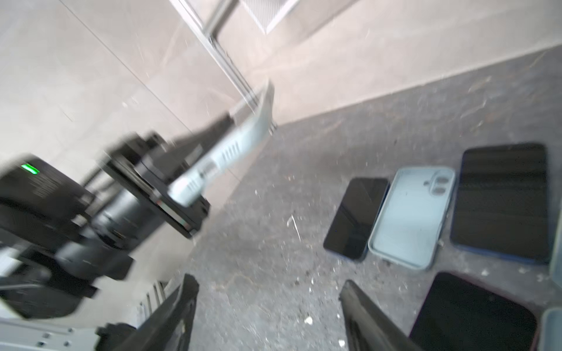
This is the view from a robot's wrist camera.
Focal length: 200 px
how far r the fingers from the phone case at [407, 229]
269 mm
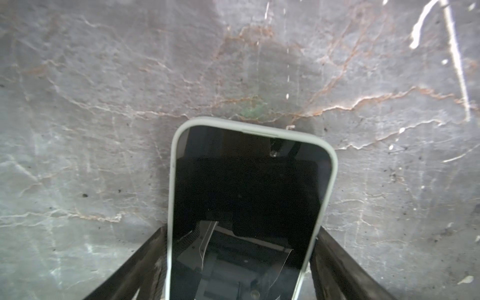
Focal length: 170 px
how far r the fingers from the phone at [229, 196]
30 mm
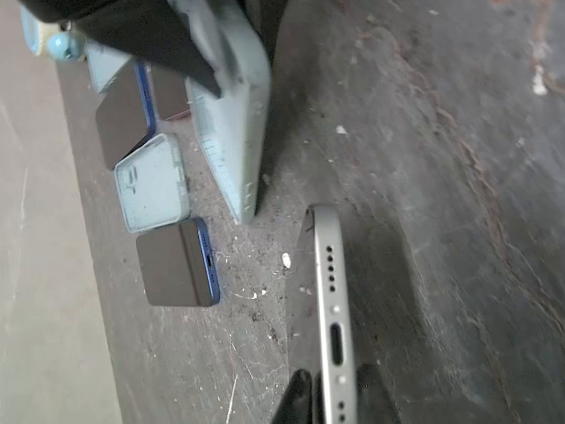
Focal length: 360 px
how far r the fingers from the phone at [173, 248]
279 mm
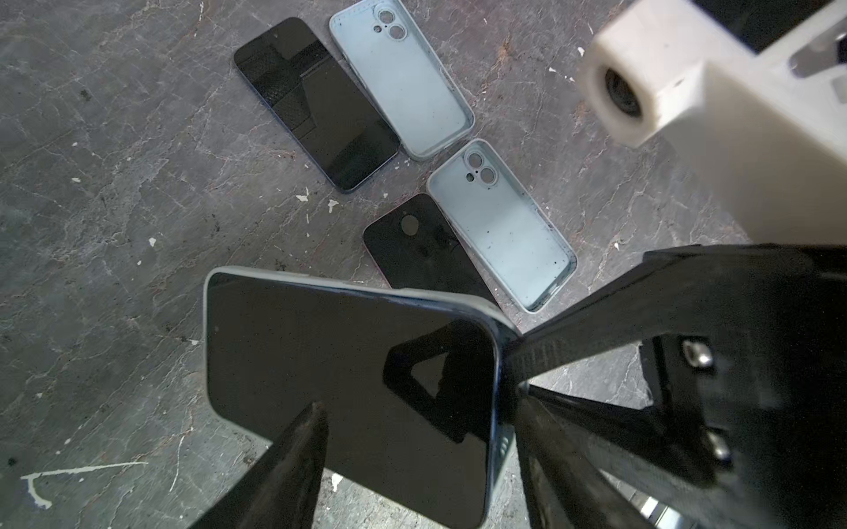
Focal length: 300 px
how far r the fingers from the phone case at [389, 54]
299 mm
